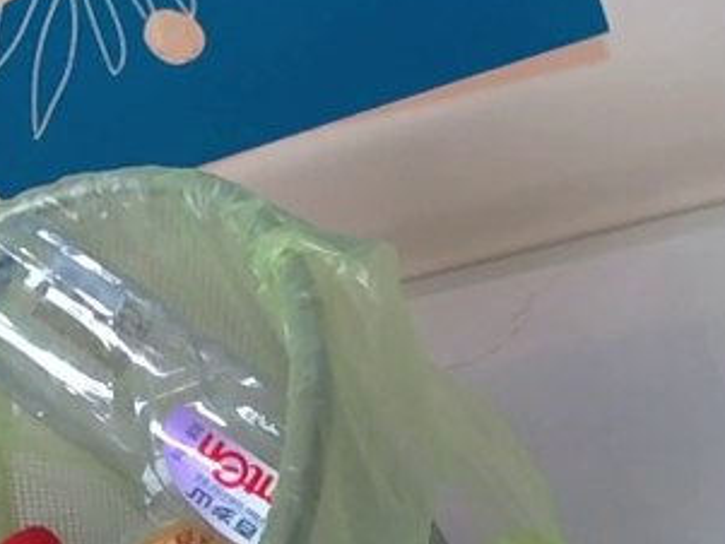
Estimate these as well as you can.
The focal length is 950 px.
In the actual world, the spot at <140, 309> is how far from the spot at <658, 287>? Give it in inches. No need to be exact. 13 inches
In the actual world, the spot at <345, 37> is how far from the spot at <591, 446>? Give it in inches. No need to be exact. 10 inches
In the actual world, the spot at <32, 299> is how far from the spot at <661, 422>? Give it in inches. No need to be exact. 13 inches
